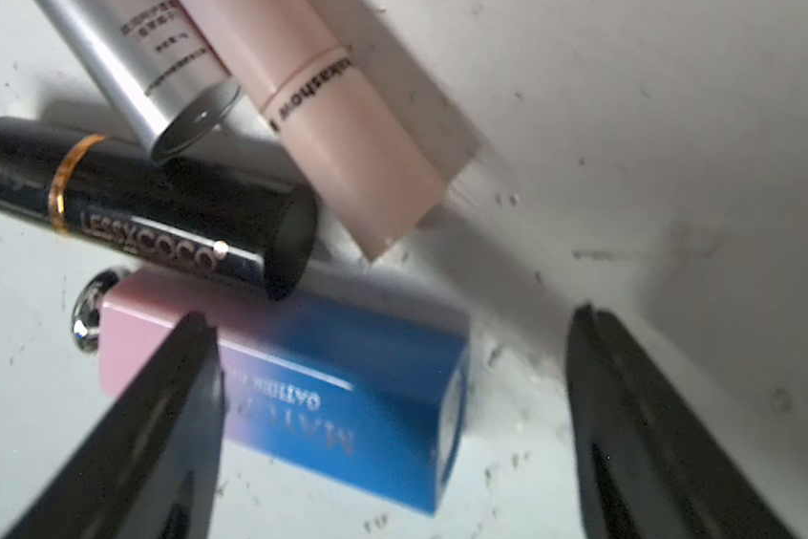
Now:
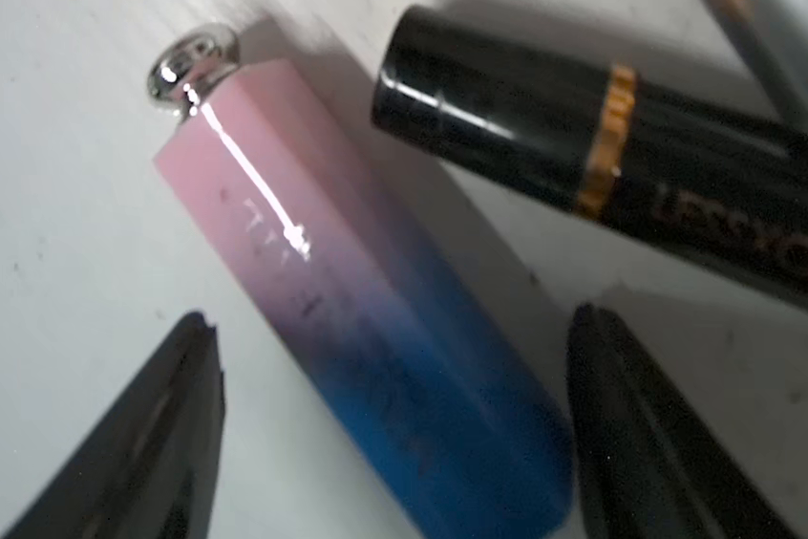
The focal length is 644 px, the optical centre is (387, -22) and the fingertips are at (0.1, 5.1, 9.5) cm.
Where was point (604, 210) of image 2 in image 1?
[65, 228]
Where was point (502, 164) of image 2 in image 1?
[21, 209]
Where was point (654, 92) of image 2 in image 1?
[90, 152]
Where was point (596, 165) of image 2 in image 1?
[52, 205]
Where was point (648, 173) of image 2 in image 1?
[74, 206]
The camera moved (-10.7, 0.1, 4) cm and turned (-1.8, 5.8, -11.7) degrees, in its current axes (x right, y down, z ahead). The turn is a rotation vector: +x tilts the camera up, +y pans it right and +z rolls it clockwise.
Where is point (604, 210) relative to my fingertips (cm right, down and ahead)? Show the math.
Match in image 1: (65, 228)
Lens distortion: small
Without the rotation = (65, 228) rotated by (1.8, -5.8, 11.7) degrees = (-62, 139)
Shift in x = -62 - 604 = -666 px
Pixels from centre = -62 - 387 = -449 px
Depth = (focal length * move right - pixels from centre * move ahead) / shift = (644 * (-10.7) - (-449) * 4) / (-666) = (-6890.8 - (-1796)) / (-666) = -5094.8 / (-666) = 7.6 cm
Right of the camera ≈ 2.6 cm
Down from the camera ≈ 2.6 cm
From the fingertips = (right, down, depth) - fingertips = (2.6, 2.6, 7.6) - (0.1, 5.1, 9.5) = (2.5, -2.5, -1.9) cm
Between the fingers? no
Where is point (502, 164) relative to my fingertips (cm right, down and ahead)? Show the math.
Match in image 1: (21, 209)
Lens distortion: small
Without the rotation = (21, 209) rotated by (1.8, -5.8, 11.7) degrees = (-107, 112)
Shift in x = -107 - 502 = -609 px
Pixels from centre = -107 - 387 = -494 px
Depth = (focal length * move right - pixels from centre * move ahead) / shift = (644 * (-10.7) - (-494) * 4) / (-609) = (-6890.8 - (-1976)) / (-609) = -4914.8 / (-609) = 8.1 cm
Right of the camera = (x - centre x) * depth / focal length = (502 - 387) * 8.1 / 644 = 1.4 cm
Down from the camera = (y - centre y) * depth / focal length = (164 - (-22)) * 8.1 / 644 = 2.3 cm
From the fingertips = (right, down, depth) - fingertips = (1.4, 2.3, 8.1) - (0.1, 5.1, 9.5) = (1.3, -2.8, -1.4) cm
Between the fingers? no
